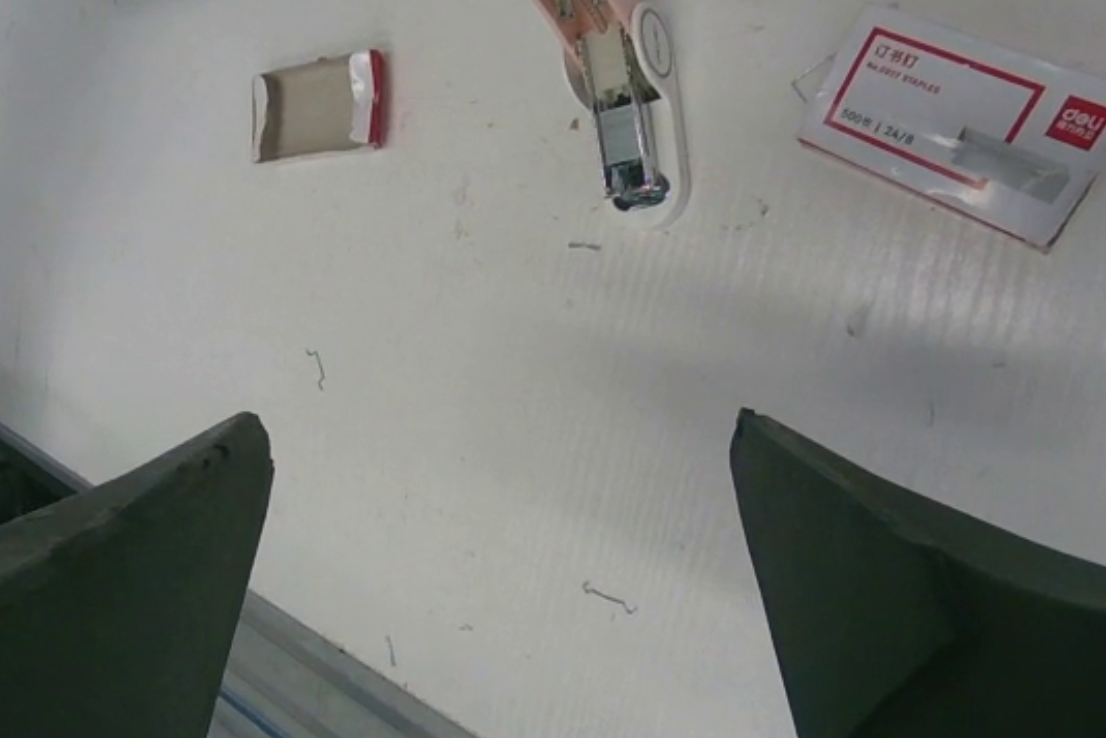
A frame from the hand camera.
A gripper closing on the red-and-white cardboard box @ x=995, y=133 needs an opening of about 38 millimetres.
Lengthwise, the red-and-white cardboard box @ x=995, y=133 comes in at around 67 millimetres.
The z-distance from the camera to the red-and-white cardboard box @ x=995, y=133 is 192 millimetres.
